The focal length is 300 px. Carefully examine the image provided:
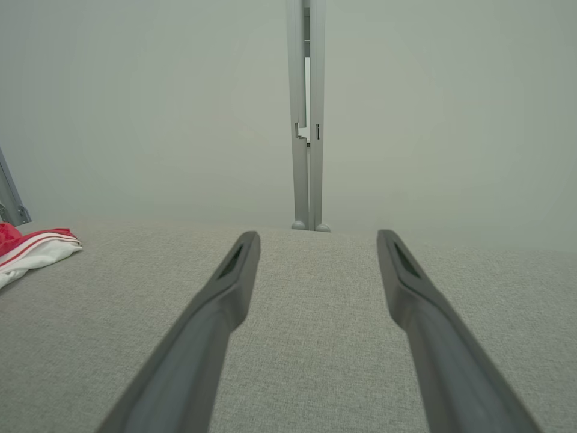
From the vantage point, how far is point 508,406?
0.051 metres

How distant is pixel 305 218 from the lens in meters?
0.823

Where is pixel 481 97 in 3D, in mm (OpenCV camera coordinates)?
(408, -250, 594)

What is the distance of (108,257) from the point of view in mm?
432

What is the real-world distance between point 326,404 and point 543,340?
0.220 metres

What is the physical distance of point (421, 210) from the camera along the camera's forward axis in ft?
2.366

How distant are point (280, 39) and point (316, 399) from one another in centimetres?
69.0

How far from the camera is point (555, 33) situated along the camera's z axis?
51.8 cm

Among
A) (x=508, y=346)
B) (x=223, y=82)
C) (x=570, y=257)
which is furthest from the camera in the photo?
(x=223, y=82)

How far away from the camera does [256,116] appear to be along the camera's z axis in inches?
29.33

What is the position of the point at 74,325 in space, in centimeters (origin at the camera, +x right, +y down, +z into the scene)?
(-21.7, 11.0, 31.0)

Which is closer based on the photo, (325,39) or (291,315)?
(291,315)

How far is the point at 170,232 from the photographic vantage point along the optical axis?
50.7 cm

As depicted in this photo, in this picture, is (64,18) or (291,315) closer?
(291,315)

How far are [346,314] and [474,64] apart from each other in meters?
0.588

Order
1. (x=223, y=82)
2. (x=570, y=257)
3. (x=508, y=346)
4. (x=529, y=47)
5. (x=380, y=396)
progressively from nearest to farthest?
1. (x=380, y=396)
2. (x=508, y=346)
3. (x=570, y=257)
4. (x=529, y=47)
5. (x=223, y=82)

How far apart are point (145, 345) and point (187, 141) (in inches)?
25.22

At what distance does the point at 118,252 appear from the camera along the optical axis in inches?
17.48

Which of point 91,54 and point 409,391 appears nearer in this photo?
point 409,391

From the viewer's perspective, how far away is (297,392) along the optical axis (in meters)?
0.232

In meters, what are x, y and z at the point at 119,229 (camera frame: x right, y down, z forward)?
(-0.292, 0.023, 0.532)

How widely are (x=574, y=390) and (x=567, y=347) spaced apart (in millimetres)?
51

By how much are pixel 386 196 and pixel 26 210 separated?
1215mm
